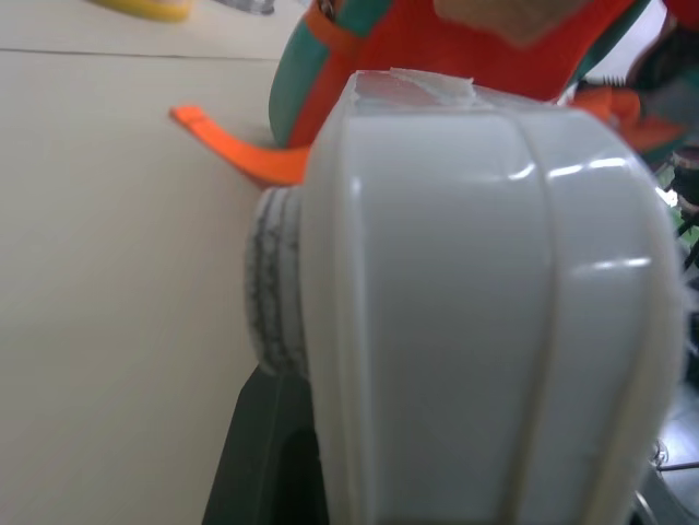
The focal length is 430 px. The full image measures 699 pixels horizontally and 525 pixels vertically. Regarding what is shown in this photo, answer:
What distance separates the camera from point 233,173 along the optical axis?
0.24 m

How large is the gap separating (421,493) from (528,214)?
36 mm

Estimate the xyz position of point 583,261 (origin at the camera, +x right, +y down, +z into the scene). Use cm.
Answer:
(2.9, 0.0, 5.2)

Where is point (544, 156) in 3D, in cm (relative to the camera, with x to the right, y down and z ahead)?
(2.6, -1.4, 5.6)

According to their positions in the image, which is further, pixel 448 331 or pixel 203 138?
pixel 203 138

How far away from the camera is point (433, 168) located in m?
0.05

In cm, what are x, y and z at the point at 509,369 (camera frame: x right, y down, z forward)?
(1.9, 1.2, 5.1)

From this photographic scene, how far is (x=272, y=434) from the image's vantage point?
0.06 meters

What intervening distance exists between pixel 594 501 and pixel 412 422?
0.03 meters

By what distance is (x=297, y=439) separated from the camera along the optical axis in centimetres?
6.1

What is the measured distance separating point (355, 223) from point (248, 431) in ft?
0.11

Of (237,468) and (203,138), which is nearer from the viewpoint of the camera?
(237,468)

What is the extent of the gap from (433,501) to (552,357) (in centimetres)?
2.3

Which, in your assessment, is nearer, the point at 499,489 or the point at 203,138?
the point at 499,489

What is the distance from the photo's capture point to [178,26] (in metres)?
0.34

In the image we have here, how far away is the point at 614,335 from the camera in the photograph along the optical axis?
0.05 meters

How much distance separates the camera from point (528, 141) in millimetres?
57

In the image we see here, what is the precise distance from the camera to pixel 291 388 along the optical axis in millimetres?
66

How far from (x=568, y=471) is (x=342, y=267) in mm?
39

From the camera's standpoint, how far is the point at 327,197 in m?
0.05

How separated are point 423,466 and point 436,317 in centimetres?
1.8
